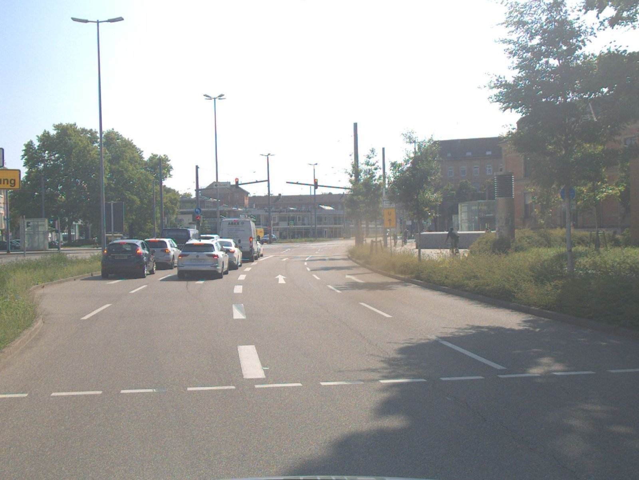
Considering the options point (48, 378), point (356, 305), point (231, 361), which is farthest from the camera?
point (356, 305)

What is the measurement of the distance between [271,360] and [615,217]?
61.3 m

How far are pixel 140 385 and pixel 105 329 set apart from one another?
455 centimetres

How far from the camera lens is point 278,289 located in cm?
1980

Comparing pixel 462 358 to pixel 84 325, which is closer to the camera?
pixel 462 358

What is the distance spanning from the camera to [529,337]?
10148 mm

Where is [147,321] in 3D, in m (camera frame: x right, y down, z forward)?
(-3.17, 1.42, 11.85)

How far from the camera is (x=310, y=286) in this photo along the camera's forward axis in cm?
2069

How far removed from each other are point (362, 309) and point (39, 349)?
708cm

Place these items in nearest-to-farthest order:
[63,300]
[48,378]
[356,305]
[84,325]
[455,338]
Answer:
[48,378]
[455,338]
[84,325]
[356,305]
[63,300]

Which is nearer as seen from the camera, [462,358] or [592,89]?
[462,358]

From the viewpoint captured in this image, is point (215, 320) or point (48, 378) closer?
point (48, 378)

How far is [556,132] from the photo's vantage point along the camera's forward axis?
45.2ft

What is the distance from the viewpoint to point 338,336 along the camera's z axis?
10376 millimetres

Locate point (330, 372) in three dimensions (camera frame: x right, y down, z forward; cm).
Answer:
(13, 146, 749)

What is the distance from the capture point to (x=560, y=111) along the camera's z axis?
41.3ft

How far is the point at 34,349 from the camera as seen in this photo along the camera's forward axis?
8.81 meters

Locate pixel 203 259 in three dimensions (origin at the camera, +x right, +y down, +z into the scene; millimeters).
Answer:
(-4357, 687, 24056)

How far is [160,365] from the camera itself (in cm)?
781

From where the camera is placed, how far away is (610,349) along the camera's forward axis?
9.14m

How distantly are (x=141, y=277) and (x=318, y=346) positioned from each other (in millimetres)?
17135

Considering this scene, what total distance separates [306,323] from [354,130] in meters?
46.1

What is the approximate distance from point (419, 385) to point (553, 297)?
7.22 meters
